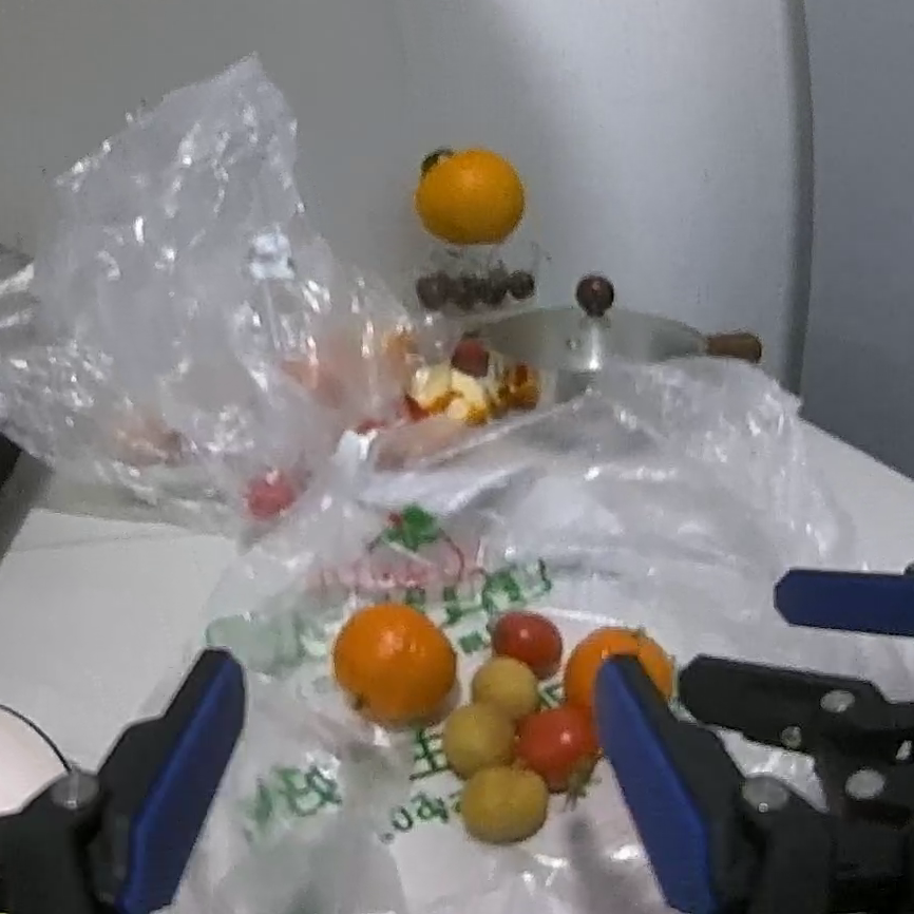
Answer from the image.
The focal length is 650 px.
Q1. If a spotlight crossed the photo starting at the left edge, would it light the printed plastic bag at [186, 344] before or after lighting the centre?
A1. before

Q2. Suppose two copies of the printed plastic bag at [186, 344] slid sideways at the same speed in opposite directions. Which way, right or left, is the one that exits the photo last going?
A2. right

